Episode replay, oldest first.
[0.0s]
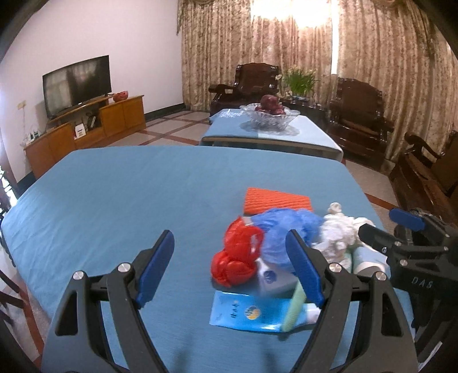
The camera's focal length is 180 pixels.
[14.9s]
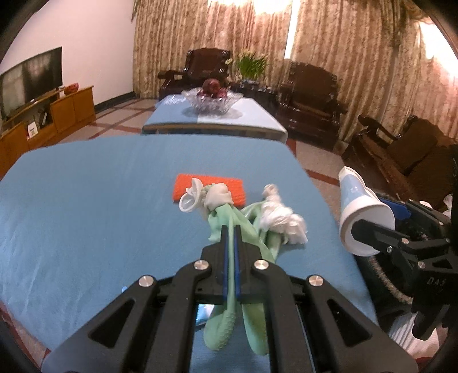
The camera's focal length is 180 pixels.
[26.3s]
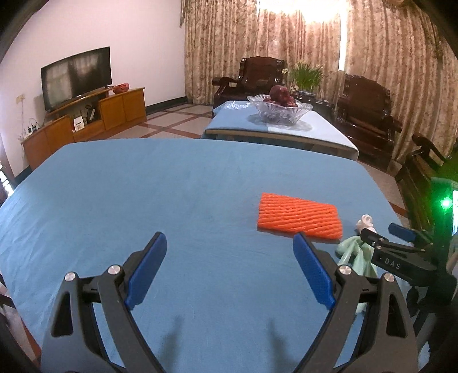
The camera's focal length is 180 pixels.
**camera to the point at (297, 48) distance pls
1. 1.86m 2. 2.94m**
1. 1.86m

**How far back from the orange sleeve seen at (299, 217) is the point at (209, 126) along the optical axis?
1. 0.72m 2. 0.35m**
2. 0.35m

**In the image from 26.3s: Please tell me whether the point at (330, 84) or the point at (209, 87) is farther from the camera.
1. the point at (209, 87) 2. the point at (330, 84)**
1. the point at (209, 87)

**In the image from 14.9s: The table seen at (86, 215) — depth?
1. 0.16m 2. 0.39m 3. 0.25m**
3. 0.25m

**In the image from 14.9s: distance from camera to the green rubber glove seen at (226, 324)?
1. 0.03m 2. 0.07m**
2. 0.07m

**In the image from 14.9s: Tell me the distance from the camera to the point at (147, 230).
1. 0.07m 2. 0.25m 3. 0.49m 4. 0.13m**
2. 0.25m

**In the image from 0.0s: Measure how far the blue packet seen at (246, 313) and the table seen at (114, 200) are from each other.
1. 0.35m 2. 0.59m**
1. 0.35m

